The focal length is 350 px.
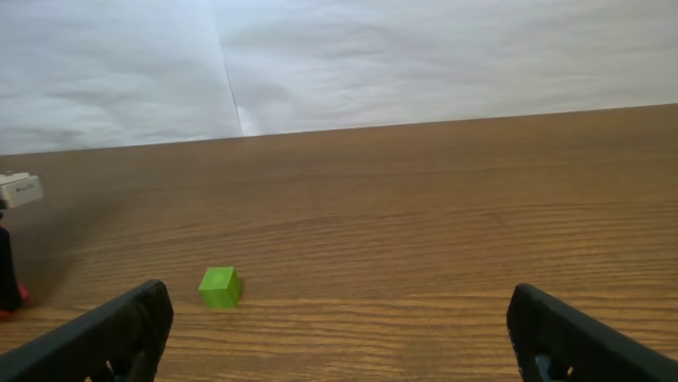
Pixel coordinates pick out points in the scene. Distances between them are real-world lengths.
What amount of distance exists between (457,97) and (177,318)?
533mm

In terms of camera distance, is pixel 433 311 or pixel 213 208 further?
pixel 213 208

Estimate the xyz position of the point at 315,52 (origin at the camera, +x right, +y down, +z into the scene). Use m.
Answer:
(-0.040, -0.234, 0.567)

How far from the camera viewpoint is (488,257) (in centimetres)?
33.6

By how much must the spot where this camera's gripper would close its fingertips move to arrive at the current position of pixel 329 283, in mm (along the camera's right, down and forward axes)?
(-9, 56, 232)

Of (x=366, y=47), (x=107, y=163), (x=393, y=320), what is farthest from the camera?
(x=107, y=163)

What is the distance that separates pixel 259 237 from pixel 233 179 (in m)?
0.15

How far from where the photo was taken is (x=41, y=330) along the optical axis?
0.32 m

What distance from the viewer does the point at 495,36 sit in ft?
1.77

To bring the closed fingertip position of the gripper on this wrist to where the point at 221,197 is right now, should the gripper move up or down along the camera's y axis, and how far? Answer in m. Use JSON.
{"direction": "up", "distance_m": 0.025}

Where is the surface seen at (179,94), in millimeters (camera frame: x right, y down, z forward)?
(-287, -180, 619)

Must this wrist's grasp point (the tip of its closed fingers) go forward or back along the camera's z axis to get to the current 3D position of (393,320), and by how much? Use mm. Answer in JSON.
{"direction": "forward", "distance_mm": 190}

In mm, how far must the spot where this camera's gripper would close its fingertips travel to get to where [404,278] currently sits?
240

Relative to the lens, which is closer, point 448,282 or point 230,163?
point 448,282

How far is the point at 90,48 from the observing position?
1.904 feet

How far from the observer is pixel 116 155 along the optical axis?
64.5 centimetres

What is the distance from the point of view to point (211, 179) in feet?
1.73

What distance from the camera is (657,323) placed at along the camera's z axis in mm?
263

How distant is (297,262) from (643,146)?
50.3cm

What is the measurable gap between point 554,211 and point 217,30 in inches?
21.58

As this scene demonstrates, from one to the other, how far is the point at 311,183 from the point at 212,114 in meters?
0.28

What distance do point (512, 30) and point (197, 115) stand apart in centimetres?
55.3

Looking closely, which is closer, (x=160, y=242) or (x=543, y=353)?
(x=543, y=353)

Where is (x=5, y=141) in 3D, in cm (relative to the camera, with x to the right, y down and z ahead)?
(-67.5, -10.8, 69.5)

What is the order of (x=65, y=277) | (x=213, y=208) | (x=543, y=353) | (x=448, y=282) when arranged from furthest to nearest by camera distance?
(x=213, y=208) > (x=65, y=277) > (x=448, y=282) > (x=543, y=353)

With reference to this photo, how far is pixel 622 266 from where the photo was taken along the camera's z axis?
0.31 m

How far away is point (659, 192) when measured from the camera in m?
0.39
